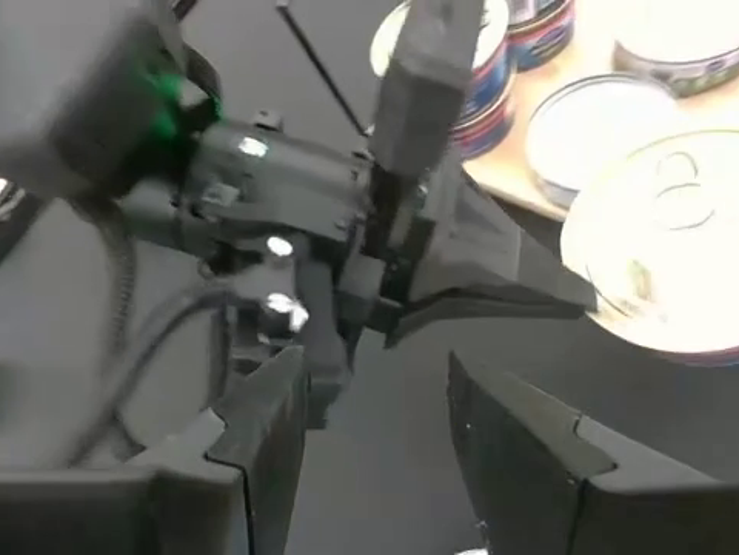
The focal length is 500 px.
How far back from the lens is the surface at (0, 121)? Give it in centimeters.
I'd say 10.7 centimeters.
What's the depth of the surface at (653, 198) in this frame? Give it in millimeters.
I'd say 206 millimeters.
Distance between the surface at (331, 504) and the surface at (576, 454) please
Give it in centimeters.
Around 33.4 centimeters, point to point.
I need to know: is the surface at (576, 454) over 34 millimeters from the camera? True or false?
true
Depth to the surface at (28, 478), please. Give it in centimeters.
3.2 centimeters.
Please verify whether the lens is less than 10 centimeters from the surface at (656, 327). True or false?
false
